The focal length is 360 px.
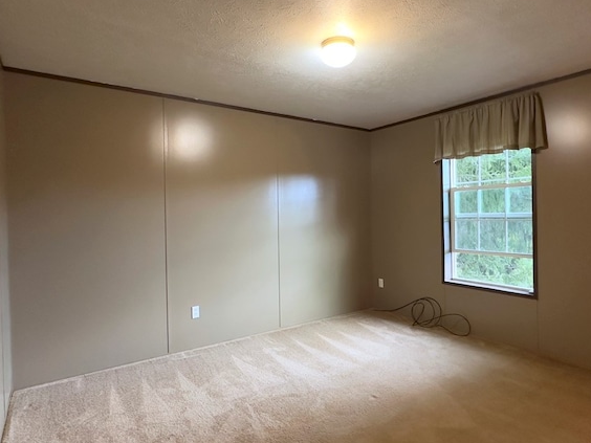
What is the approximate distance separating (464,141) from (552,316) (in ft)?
6.01

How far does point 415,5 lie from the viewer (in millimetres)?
1939

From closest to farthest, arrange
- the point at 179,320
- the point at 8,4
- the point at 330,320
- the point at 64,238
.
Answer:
the point at 8,4, the point at 64,238, the point at 179,320, the point at 330,320

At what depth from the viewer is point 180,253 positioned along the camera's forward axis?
3.45 meters

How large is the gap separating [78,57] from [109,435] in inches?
98.9

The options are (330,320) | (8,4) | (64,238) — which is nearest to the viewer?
(8,4)

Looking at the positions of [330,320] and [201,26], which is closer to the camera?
[201,26]

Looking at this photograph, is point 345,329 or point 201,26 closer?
point 201,26

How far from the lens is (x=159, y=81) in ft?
9.89

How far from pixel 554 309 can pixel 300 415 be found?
2426 mm

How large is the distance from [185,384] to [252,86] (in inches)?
99.9

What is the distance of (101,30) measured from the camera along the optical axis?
2.19 metres

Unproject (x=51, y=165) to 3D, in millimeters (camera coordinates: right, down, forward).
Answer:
(-1922, -440, 2848)

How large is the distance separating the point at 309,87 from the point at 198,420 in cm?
274

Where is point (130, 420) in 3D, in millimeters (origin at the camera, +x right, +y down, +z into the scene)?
(-1055, 1273, 2330)

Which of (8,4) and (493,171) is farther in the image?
(493,171)

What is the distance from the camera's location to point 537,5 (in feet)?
6.37

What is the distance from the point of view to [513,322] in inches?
134

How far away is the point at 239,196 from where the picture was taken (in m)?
3.79

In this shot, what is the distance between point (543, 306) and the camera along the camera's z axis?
3.19 m

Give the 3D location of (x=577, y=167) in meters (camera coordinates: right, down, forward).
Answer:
(2.36, -0.46, 2.94)

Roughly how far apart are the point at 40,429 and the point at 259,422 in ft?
4.41

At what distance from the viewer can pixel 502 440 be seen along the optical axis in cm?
202
